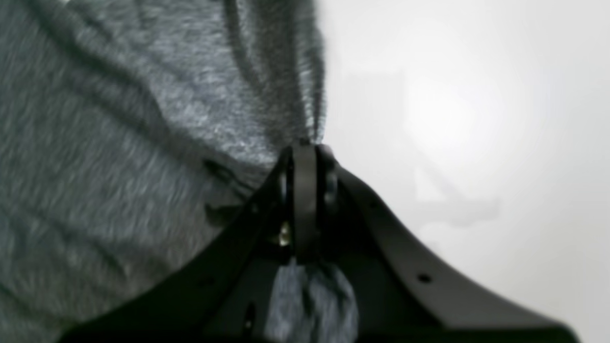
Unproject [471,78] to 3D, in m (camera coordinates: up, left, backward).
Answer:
(0.061, -0.109, -0.178)

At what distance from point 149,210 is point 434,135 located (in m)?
0.188

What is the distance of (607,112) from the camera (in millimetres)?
181

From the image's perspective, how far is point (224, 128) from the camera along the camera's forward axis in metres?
0.162

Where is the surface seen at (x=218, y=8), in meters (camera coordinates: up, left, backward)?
(0.095, 0.050, -0.164)

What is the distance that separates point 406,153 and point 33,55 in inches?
9.66

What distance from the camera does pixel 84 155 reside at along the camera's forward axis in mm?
181

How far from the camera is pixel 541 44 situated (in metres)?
0.179

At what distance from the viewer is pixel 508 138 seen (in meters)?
0.180

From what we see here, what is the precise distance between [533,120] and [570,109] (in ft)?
0.091

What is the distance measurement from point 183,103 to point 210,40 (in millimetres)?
40

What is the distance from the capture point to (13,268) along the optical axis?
0.587ft

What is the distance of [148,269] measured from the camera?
0.167m

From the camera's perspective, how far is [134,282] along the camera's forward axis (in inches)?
6.38

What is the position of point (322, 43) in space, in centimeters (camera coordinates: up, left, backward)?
(7.8, -1.1, -16.9)

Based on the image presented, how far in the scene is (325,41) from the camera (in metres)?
0.172

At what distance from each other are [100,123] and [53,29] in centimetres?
6.5

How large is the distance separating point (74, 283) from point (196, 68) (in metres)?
0.149
